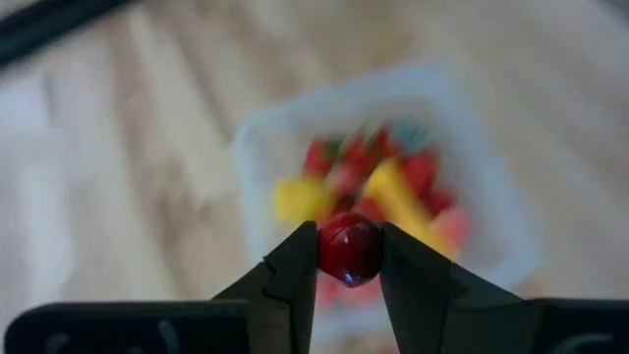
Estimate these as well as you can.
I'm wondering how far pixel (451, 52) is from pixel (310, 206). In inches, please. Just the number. 8.1
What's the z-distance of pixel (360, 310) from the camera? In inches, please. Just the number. 9.7
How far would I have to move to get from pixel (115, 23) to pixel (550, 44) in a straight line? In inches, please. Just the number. 19.6
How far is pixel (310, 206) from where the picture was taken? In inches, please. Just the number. 9.9
